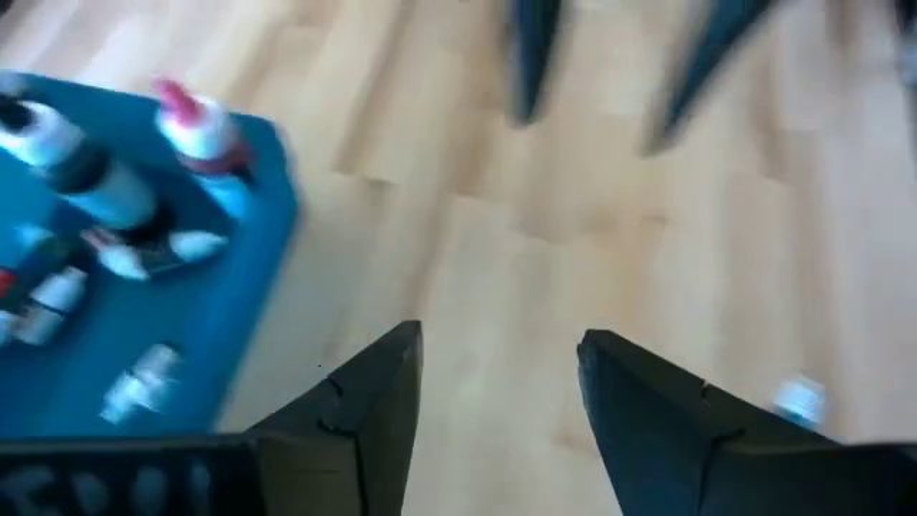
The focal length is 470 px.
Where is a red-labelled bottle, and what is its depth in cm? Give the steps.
Pixel: (198, 128)
Endpoints: (184, 163), (234, 122)
Span in the image = sqrt((234 - 184)**2 + (163 - 122)**2) = 65 px
Real span ~ 3.2 cm
Depth = focal length * real span / span in the image = 470 * 3.2 / 65 = 23.1 cm
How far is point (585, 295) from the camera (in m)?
0.290
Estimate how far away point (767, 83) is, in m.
0.363
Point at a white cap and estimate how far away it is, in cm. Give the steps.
Pixel: (43, 144)
Endpoints: (22, 160), (58, 114)
Span in the image = sqrt((58 - 22)**2 + (160 - 114)**2) = 58 px
Real span ~ 2.8 cm
Depth = focal length * real span / span in the image = 470 * 2.8 / 58 = 22.7 cm
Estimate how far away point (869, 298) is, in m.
0.293
